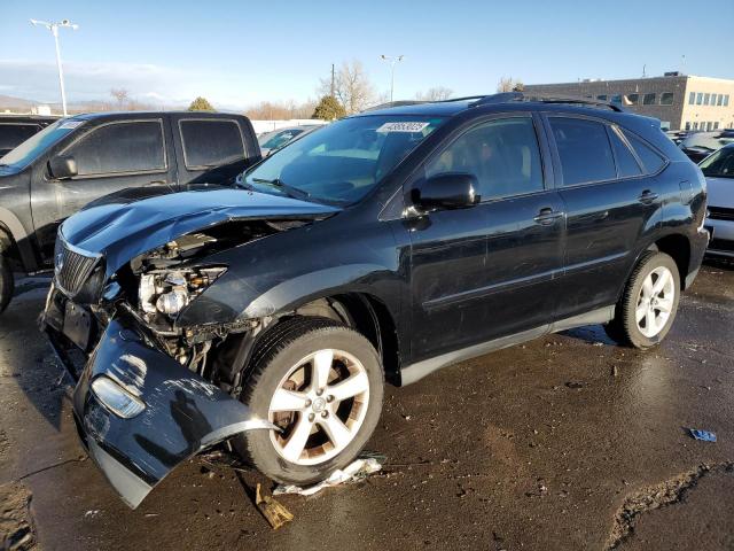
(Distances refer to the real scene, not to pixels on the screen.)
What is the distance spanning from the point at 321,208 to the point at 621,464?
7.08 ft

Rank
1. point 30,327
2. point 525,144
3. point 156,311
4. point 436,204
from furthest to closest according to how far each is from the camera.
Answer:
point 30,327 > point 525,144 > point 436,204 > point 156,311

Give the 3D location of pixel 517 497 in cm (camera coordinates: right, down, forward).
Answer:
(75, 110, 280)

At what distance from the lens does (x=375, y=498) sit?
9.06 ft

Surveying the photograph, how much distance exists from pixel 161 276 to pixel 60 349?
3.42 feet

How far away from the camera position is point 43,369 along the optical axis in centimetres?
418

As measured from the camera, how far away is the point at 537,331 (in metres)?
3.81

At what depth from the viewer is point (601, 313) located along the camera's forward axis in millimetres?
4281

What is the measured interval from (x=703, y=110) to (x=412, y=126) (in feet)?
239

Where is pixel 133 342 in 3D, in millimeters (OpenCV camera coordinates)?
(-1013, 291, 2441)

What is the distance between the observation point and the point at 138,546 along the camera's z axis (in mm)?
2404

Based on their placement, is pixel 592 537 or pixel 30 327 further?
pixel 30 327

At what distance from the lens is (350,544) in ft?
8.05

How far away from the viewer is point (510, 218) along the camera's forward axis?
3.45 m

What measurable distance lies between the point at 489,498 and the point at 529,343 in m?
2.31

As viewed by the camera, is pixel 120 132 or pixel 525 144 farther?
pixel 120 132

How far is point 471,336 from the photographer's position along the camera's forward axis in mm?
3455

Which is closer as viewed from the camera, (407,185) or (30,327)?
(407,185)

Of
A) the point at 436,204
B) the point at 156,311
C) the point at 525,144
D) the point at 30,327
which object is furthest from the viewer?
the point at 30,327

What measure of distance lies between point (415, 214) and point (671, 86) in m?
68.6

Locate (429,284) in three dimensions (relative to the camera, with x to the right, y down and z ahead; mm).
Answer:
(348, 48, 3137)

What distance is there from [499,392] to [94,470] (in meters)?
2.57

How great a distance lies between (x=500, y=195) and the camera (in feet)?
11.5
